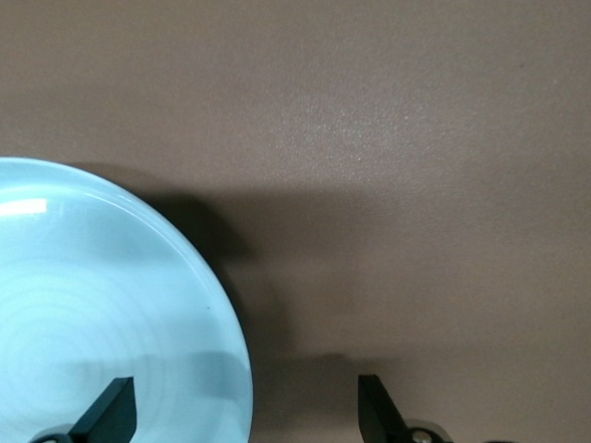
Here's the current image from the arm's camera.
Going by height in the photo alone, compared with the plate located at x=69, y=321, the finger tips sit lower.
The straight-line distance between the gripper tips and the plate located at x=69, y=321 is 8.4 centimeters.
